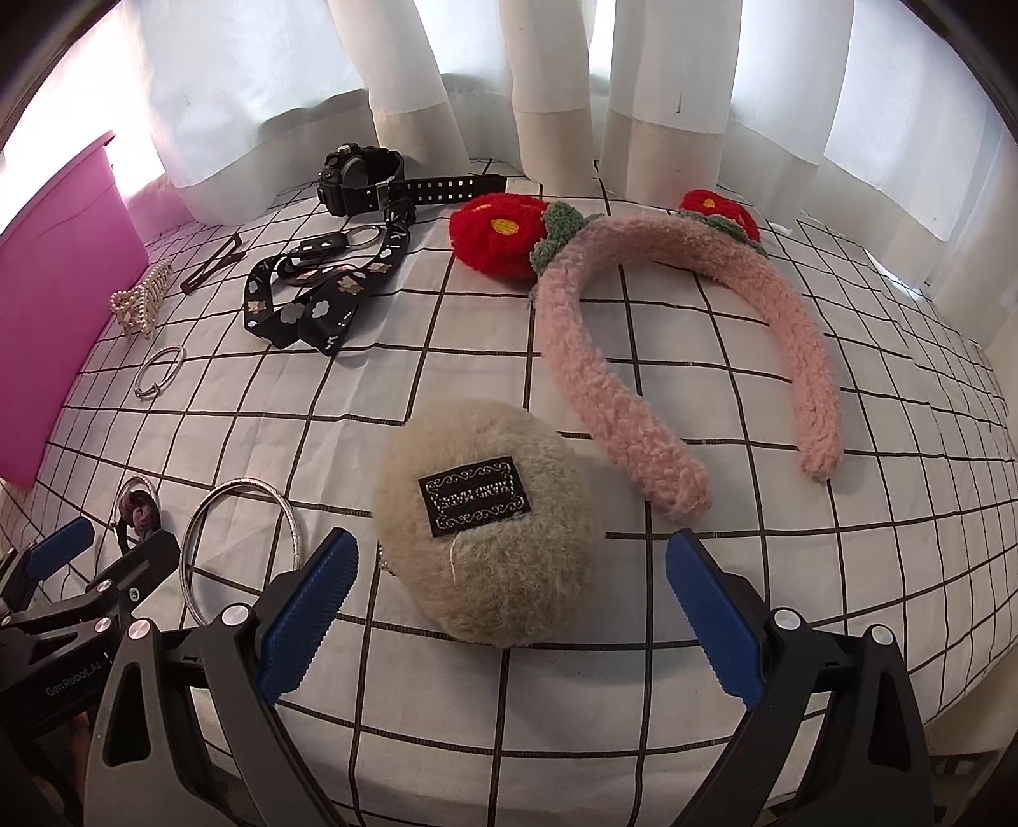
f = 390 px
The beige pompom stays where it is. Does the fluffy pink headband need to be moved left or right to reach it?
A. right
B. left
B. left
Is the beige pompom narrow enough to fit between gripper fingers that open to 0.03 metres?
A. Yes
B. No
B. No
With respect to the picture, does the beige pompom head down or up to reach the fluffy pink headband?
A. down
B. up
B. up
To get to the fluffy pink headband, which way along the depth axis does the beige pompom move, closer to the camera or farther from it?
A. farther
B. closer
A. farther
